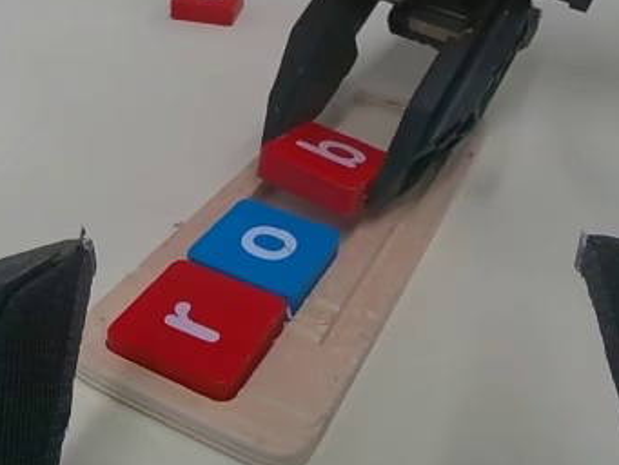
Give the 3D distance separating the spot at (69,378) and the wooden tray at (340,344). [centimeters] 8.1 centimeters.
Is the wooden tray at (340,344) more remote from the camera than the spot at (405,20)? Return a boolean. False
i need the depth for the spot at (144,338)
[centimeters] 15.2 centimeters.
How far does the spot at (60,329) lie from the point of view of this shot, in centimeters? 8.8 centimeters.
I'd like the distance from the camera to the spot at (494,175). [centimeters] 24.3 centimeters.
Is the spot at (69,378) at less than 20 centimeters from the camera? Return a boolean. True
